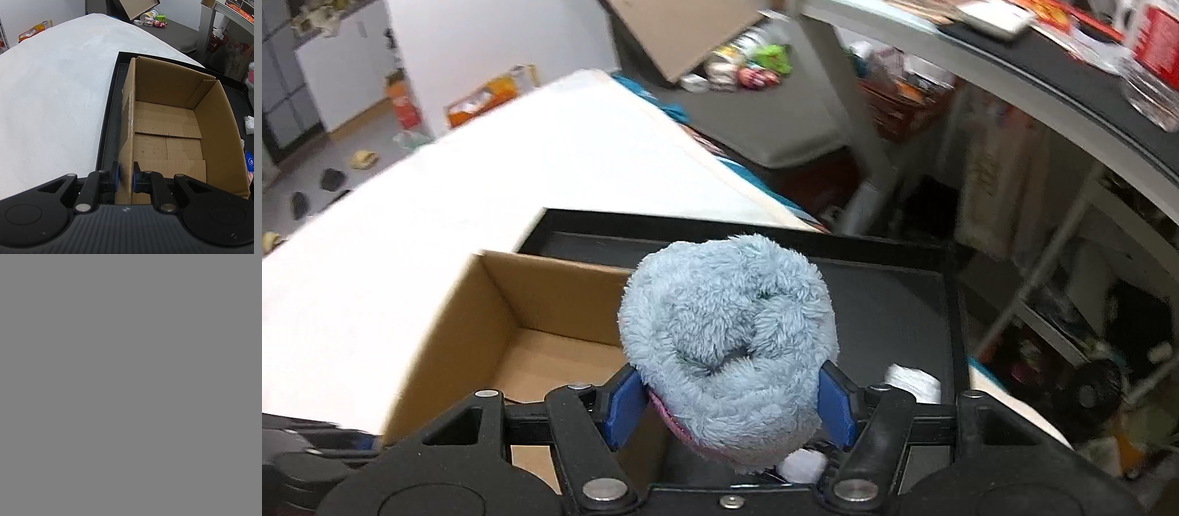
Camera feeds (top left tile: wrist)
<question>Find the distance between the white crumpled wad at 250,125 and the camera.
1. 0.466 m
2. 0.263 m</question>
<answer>2.</answer>
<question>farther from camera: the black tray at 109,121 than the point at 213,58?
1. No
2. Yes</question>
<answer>1.</answer>
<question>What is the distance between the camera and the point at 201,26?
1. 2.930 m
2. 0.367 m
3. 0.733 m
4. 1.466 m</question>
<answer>2.</answer>
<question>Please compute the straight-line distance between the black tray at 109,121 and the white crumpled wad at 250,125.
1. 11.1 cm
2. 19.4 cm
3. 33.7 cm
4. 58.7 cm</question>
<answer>3.</answer>
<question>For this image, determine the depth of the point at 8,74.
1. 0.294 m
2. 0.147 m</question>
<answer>1.</answer>
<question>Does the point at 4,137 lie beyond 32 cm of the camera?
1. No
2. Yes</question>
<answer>1.</answer>
